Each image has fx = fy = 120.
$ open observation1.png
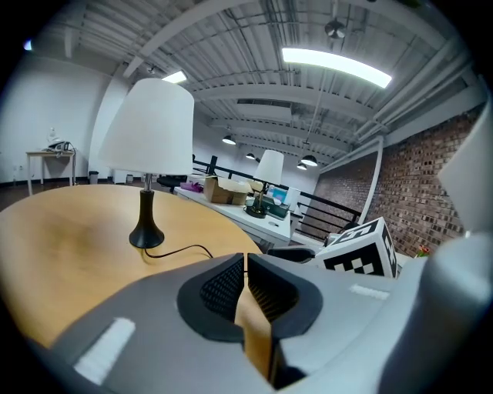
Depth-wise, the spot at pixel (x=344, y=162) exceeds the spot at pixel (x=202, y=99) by 1.6 ft.
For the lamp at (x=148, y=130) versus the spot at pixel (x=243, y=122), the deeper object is the spot at pixel (x=243, y=122).
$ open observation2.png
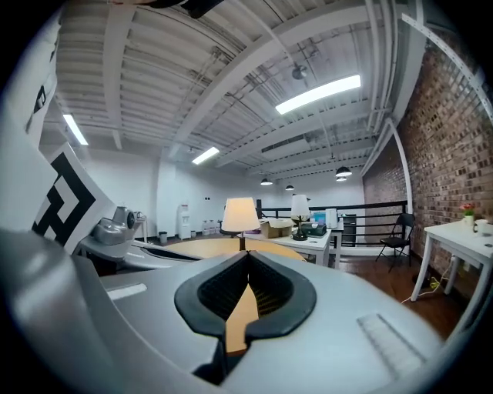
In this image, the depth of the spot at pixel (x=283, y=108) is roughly 4.5 ft.
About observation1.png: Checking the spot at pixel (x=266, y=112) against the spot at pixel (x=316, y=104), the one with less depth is the spot at pixel (x=316, y=104).
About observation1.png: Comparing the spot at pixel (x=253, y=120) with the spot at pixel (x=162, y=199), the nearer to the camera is the spot at pixel (x=162, y=199).
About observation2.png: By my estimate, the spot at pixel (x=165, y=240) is 9.3 ft from the camera.
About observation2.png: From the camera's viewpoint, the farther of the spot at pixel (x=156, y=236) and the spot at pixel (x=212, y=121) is the spot at pixel (x=156, y=236).
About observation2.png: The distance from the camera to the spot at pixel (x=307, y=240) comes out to 2.8 ft.
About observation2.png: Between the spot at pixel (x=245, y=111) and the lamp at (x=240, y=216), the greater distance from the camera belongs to the spot at pixel (x=245, y=111).
